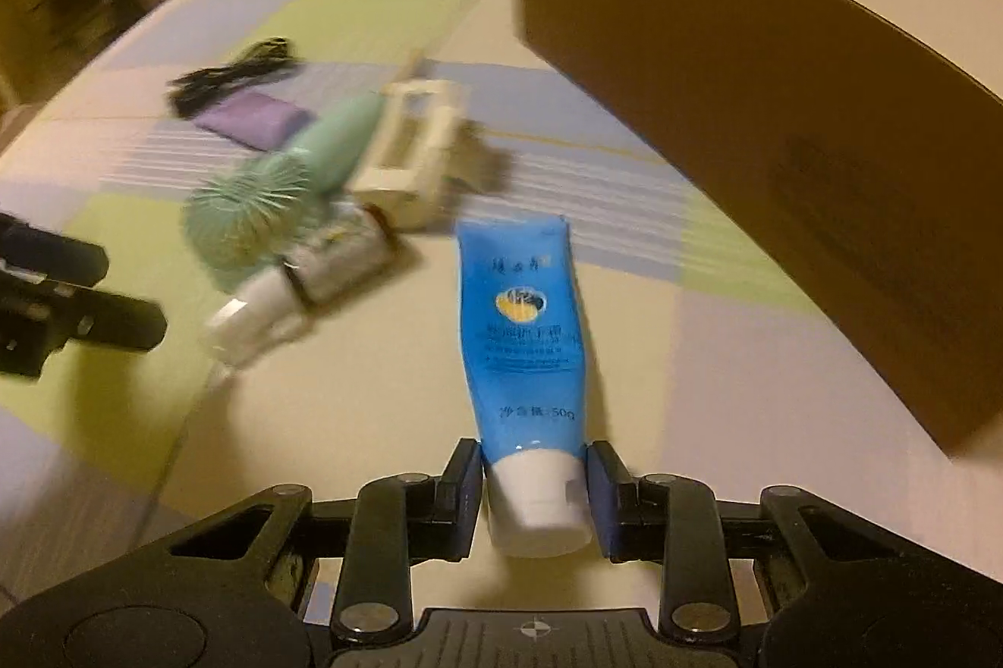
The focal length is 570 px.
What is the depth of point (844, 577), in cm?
6.0
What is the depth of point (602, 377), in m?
0.198
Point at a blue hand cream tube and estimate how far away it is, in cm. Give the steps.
Location: (520, 332)
Edge pixels: (470, 393), (584, 380)
Size in the image = sqrt((584 - 470)^2 + (393 - 380)^2) = 115 px
True size ≈ 3.1 cm
Distance = focal length * true size / size in the image = 570 * 3.1 / 115 = 15.4 cm
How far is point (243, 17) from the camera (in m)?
0.407
